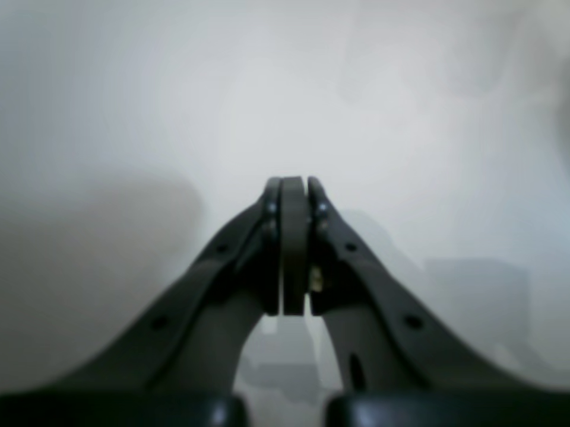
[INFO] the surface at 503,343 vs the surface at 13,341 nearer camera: surface at 503,343
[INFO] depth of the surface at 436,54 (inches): 5.9
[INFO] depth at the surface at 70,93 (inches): 7.0
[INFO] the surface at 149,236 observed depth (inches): 6.9
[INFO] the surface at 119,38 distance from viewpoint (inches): 6.8
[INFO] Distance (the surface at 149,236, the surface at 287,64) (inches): 4.5
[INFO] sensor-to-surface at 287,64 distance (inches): 6.3
